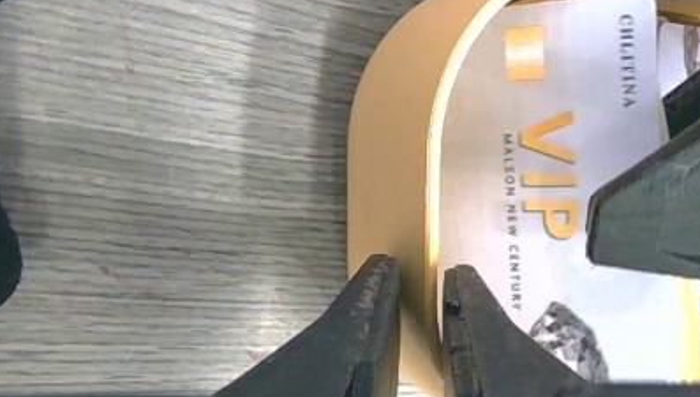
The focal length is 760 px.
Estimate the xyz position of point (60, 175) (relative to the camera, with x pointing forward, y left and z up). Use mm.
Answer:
(149, 54, 4)

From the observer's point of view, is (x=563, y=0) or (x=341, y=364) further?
(x=563, y=0)

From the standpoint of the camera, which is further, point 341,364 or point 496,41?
point 496,41

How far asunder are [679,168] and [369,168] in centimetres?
6.0

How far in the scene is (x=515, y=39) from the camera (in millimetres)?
159

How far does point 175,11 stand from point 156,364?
7.2 centimetres

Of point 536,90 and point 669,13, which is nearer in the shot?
point 536,90

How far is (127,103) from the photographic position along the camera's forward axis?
15.3cm

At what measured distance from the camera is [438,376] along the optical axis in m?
0.140

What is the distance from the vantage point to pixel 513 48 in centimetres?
15.9

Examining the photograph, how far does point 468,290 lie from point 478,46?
0.208 feet

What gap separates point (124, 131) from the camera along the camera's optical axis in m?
0.154

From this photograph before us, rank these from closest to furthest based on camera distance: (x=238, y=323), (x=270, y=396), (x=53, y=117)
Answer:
(x=270, y=396) → (x=53, y=117) → (x=238, y=323)

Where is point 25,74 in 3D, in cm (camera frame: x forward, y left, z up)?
(14.5, 5.8, 2.3)

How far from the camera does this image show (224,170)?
16.4 cm

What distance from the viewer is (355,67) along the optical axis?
0.571ft

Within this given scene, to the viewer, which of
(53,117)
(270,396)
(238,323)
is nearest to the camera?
(270,396)

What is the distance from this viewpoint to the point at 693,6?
0.572 feet

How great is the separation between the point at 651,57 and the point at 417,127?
0.051 meters

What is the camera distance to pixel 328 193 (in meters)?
0.175

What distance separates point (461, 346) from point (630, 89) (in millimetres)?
77

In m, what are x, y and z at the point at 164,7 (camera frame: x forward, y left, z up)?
(0.154, 0.036, 0.038)
